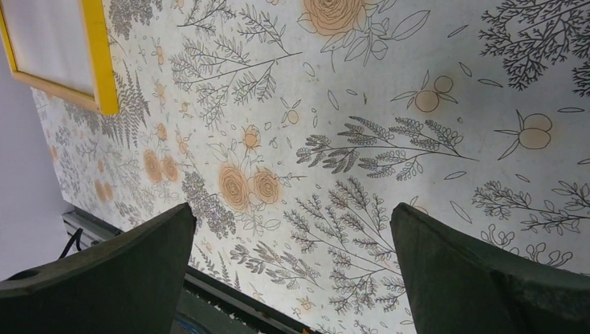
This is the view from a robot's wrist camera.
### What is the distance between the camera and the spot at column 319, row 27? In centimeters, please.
19.7 centimeters

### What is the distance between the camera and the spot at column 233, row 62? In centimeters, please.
25.4 centimeters

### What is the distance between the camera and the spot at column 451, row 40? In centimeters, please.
15.3 centimeters

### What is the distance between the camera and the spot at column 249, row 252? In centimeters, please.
30.5 centimeters

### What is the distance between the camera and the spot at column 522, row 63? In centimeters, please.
13.8 centimeters

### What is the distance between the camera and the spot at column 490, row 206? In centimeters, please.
16.0 centimeters

